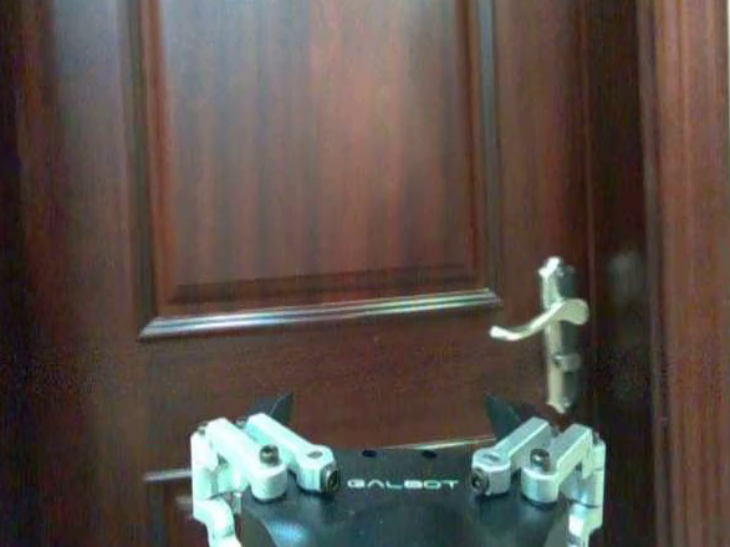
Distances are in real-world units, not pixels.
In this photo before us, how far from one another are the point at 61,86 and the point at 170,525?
0.435 meters

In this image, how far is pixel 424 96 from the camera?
20.92 inches

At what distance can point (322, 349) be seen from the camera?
0.526m

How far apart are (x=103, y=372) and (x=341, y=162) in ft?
1.180

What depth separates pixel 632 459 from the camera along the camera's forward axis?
0.476 metres

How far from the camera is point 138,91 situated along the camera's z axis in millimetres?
515

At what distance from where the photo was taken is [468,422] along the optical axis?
1.748 ft

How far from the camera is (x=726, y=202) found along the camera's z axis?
42.0 cm

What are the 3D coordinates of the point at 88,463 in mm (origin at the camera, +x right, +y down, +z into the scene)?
(-346, 178, 517)

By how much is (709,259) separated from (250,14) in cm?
57.1

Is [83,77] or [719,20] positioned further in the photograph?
[83,77]

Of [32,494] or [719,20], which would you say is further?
[32,494]

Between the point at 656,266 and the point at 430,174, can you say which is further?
the point at 430,174

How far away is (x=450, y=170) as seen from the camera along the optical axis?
53.2cm

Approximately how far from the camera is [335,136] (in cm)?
52.8

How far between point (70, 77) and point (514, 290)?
0.597 meters

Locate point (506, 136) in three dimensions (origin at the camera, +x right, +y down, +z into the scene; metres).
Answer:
(0.187, -0.136, 0.532)

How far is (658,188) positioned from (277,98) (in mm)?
448

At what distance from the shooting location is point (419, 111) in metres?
0.531

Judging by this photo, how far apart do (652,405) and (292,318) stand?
0.423 meters

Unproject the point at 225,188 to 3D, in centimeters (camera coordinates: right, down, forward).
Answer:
(-17.7, -8.2, 52.2)
